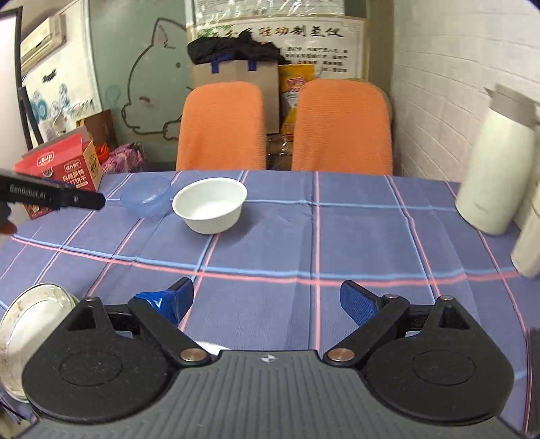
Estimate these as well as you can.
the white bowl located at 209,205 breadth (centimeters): 11
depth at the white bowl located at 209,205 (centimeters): 42
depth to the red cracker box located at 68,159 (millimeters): 441
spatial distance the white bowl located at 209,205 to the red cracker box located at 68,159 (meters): 0.39
